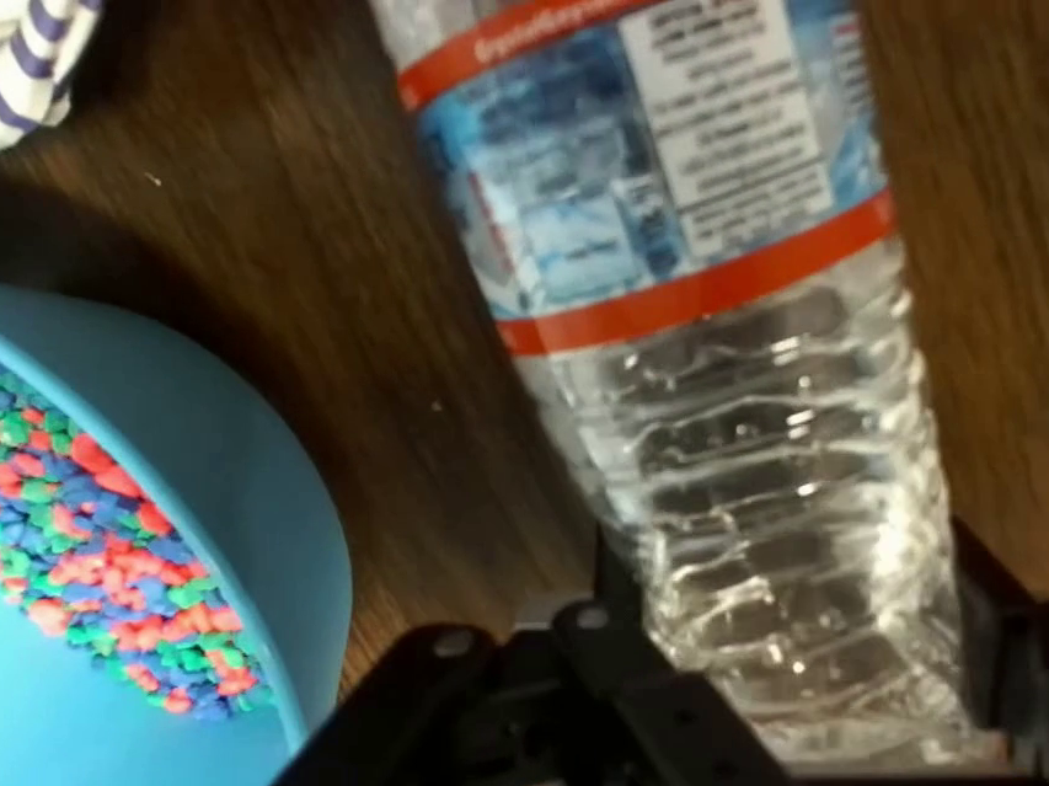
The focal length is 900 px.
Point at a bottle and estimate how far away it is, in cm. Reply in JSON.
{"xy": [675, 263], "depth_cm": 11.2}
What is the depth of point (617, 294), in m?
0.115
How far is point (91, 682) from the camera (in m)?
0.267
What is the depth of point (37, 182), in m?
0.215
